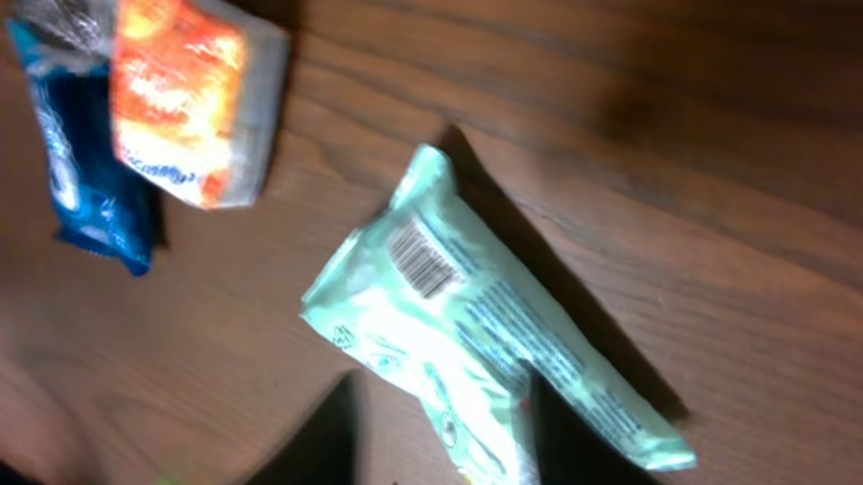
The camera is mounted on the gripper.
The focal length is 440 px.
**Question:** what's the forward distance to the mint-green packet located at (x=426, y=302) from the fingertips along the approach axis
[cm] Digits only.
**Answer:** 4.5

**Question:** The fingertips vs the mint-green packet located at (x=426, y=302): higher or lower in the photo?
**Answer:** lower

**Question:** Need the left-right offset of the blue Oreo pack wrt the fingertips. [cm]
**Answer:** left by 14.3

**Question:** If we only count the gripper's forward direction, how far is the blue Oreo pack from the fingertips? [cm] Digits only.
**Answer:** 10.7

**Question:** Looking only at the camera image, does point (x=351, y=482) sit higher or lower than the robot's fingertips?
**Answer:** lower

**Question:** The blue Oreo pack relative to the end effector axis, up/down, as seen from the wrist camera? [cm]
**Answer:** up by 1.1

